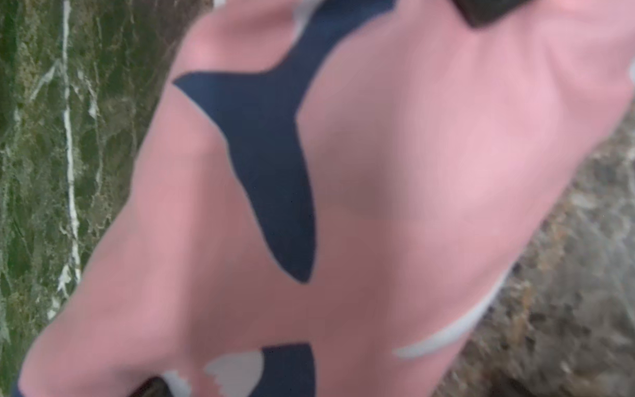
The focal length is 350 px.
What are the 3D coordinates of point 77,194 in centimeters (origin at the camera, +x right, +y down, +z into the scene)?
(-12.7, -0.2, 19.1)

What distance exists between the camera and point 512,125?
7.4 centimetres

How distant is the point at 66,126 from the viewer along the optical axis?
0.191 meters

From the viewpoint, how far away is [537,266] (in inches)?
3.39

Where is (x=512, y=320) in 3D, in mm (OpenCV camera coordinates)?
(51, 30, 90)

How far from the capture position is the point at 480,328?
0.310 ft

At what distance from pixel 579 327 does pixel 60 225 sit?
24.1cm

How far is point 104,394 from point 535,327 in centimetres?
11.4

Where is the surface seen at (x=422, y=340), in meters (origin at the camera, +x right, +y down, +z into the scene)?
(0.027, 0.034, 0.089)

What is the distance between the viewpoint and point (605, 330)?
0.080 meters

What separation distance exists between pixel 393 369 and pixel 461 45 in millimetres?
77

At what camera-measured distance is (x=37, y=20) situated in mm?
196

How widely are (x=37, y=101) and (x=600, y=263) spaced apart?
264mm

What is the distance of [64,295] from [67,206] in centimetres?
5.0

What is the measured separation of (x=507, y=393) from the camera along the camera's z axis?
3.50 inches

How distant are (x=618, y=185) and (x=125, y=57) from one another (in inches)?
7.31

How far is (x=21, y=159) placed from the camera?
220 mm

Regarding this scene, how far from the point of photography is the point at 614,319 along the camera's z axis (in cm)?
7.9
